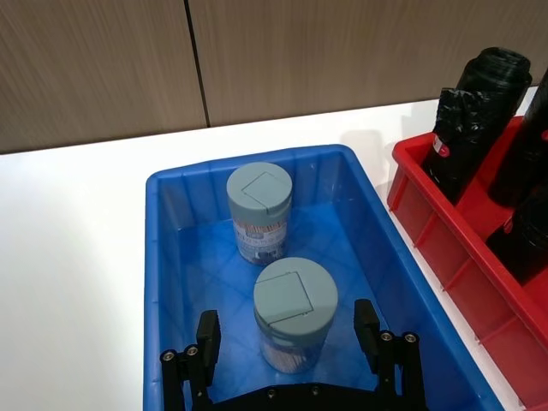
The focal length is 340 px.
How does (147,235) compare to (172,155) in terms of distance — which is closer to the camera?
(147,235)

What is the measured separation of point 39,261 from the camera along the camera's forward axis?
30.9 cm

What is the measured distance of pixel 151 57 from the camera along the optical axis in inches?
14.24

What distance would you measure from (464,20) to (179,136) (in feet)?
1.245

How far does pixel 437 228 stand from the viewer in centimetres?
28.1

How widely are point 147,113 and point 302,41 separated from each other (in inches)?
7.99

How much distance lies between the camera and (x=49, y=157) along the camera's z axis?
1.316 ft

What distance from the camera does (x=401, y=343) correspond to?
154mm

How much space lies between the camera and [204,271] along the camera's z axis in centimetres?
29.7

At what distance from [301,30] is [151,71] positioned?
6.86 inches

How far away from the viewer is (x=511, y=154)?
1.036 feet

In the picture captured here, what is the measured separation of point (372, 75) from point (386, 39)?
0.047 metres

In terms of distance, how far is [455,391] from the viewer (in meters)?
0.189

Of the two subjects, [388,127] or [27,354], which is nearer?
[27,354]

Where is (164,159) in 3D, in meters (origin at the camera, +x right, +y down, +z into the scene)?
(-0.131, -0.050, 0.399)

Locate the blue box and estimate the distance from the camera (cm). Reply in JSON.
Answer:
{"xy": [163, 258], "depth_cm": 24.1}

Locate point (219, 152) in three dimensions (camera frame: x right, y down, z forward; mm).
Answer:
(-67, -59, 407)

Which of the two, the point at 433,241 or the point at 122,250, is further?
the point at 122,250
